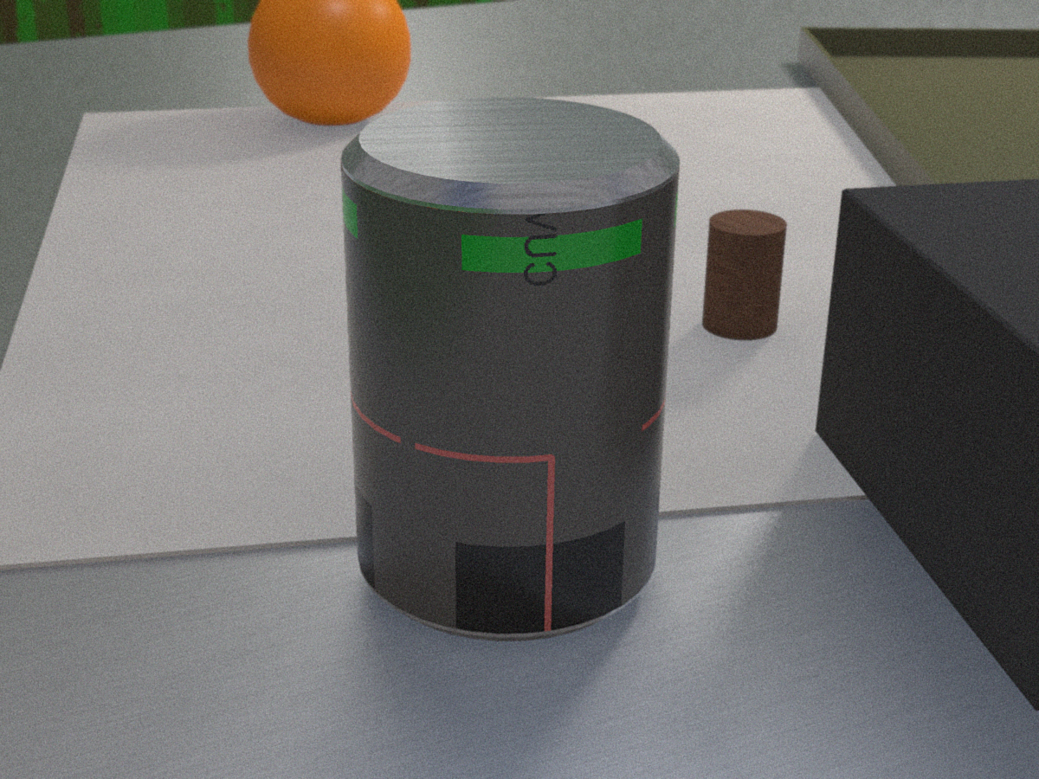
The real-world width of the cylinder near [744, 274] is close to 25 millimetres.
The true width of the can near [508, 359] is 71 millimetres.
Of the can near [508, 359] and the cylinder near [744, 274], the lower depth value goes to the can.
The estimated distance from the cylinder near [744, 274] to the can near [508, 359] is 199 millimetres.
